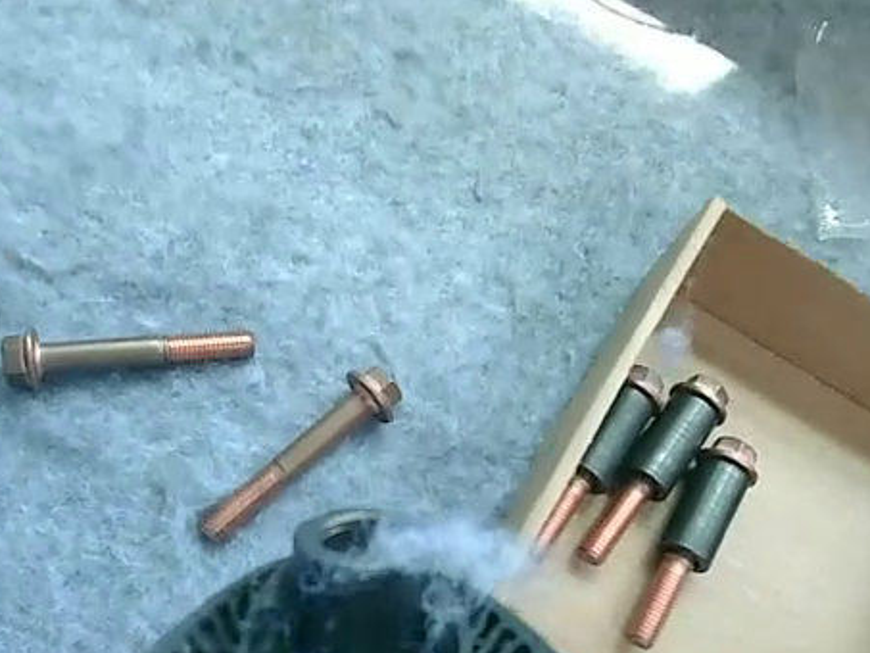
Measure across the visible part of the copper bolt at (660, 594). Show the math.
Real size ~ 3.2 cm
Opposite edges: (635, 644), (681, 556)
Apparent size = sqrt((681 - 635)**2 + (644 - 556)**2) = 99 px
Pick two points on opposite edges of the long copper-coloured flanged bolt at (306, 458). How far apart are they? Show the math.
Real size ~ 7.3 cm
Opposite edges: (222, 541), (389, 377)
Apparent size = sqrt((389 - 222)**2 + (541 - 377)**2) = 234 px
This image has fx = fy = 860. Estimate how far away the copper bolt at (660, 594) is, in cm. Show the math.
Depth = focal length * real size / apparent size = 860 * 3.2 / 99 = 27.8 cm
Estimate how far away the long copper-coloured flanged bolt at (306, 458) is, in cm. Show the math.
Depth = focal length * real size / apparent size = 860 * 7.3 / 234 = 26.8 cm
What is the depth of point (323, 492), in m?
0.275
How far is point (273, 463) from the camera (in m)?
0.268
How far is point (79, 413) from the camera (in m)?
0.269
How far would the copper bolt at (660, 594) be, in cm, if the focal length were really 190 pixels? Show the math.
Depth = focal length * real size / apparent size = 190 * 3.2 / 99 = 6.1 cm
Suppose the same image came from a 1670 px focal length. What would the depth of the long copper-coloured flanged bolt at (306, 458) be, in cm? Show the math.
Depth = focal length * real size / apparent size = 1670 * 7.3 / 234 = 52.1 cm
